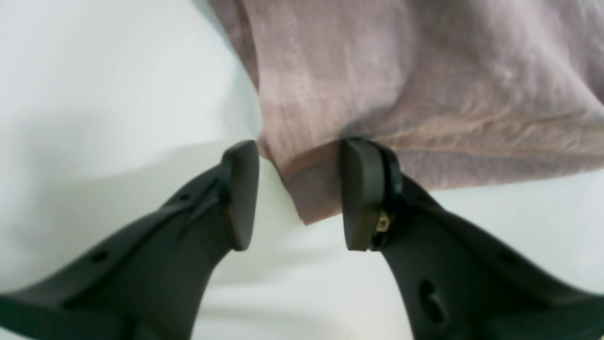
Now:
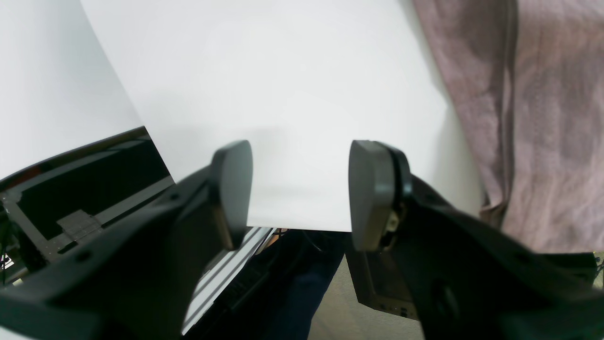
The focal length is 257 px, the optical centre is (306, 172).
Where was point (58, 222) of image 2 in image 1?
out of view
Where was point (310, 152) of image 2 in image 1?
hidden
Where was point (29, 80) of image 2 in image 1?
out of view
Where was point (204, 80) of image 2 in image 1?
out of view
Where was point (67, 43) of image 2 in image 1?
out of view
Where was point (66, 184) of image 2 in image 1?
out of view
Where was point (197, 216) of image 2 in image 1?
on the gripper
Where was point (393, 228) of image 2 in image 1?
on the gripper
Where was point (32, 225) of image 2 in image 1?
out of view
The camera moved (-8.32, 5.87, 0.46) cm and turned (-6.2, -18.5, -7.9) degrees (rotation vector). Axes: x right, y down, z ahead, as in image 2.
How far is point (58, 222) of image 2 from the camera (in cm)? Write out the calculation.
Same point in image 1: out of view, so can't triangulate
Depth ~ 81.6 cm
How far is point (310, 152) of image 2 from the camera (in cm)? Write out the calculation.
Same point in image 1: hidden, so can't triangulate
Depth ~ 21.2 cm
